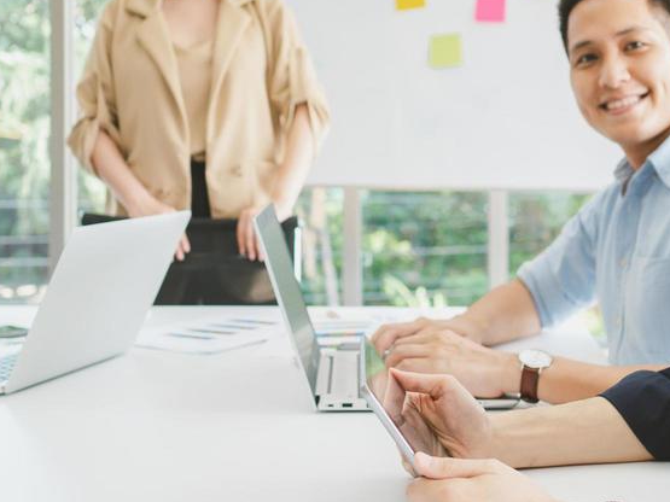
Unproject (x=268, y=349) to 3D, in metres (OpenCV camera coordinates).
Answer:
(-0.11, 0.15, 1.93)

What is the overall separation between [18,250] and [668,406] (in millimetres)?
3277

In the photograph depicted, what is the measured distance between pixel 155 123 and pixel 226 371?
4.75 ft

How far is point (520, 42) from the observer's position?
3.70 meters

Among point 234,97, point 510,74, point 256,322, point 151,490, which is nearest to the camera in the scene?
point 151,490

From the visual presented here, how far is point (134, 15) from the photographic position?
3.13 meters

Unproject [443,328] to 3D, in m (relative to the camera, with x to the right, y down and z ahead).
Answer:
(0.16, 0.11, 1.81)

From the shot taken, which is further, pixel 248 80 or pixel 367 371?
pixel 248 80

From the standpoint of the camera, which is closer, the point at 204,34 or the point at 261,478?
the point at 261,478

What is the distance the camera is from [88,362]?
1.78 m

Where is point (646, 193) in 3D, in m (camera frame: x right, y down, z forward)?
(0.51, -0.09, 1.97)

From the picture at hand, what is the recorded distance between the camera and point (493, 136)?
3734 mm

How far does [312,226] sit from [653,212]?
226cm

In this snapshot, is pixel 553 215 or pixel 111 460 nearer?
pixel 111 460

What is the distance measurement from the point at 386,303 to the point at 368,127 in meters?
0.72

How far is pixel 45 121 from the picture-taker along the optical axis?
13.6 ft

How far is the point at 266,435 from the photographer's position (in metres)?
1.38

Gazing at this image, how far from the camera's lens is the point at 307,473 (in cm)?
123

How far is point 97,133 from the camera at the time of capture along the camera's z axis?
308cm

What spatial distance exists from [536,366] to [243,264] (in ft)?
3.51

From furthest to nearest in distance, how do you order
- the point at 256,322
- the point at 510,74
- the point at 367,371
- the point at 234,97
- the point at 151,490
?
the point at 510,74 → the point at 234,97 → the point at 256,322 → the point at 367,371 → the point at 151,490

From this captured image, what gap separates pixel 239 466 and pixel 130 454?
125 millimetres

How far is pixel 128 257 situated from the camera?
1.68 meters
